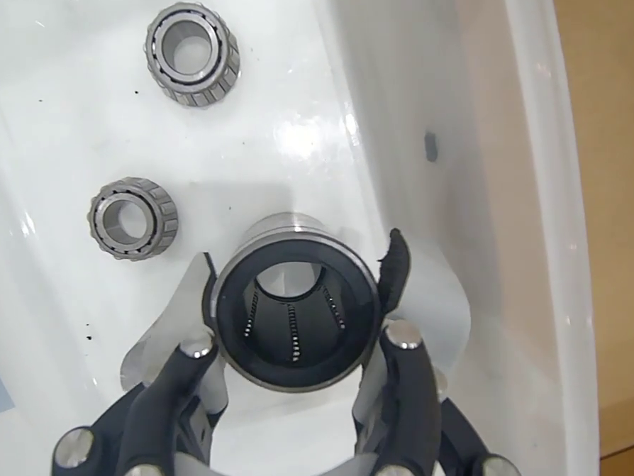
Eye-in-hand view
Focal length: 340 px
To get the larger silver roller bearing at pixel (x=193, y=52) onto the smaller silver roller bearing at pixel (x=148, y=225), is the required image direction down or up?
down
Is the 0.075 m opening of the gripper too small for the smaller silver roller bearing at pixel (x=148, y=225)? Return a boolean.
False
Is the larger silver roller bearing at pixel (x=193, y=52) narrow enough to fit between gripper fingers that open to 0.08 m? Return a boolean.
True
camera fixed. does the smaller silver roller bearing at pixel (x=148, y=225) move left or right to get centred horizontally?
right
